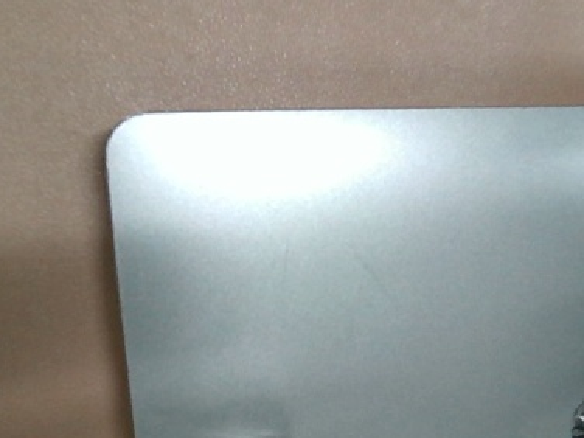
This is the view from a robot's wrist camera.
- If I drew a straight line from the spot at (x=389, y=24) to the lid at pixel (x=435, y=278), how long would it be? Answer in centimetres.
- 7.3 centimetres
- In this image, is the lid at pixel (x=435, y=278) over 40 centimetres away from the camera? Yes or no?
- No
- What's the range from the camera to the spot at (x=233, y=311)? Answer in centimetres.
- 15.5 centimetres
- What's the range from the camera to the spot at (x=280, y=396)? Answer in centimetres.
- 16.1 centimetres
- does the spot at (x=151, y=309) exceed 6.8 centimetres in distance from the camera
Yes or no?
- Yes
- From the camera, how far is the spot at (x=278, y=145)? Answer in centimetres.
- 15.6 centimetres
